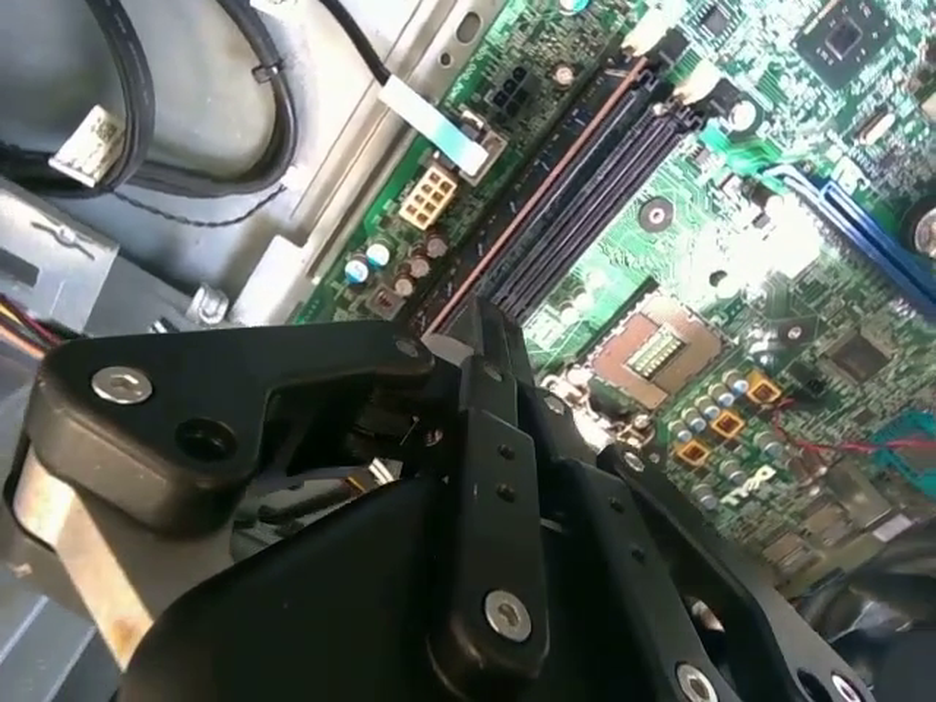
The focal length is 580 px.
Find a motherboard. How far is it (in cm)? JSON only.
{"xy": [696, 211], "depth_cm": 19.7}
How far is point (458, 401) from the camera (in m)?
0.105
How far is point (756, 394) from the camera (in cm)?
22.5
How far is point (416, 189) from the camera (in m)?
0.182
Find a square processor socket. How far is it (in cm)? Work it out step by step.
Position in the image: (661, 347)
Edge pixels: (618, 390), (692, 316)
Apparent span = sqrt((692 - 618)^2 + (390 - 316)^2) = 105 px
Actual span: about 3.9 cm
Depth = focal length * actual span / apparent span = 580 * 3.9 / 105 = 21.5 cm
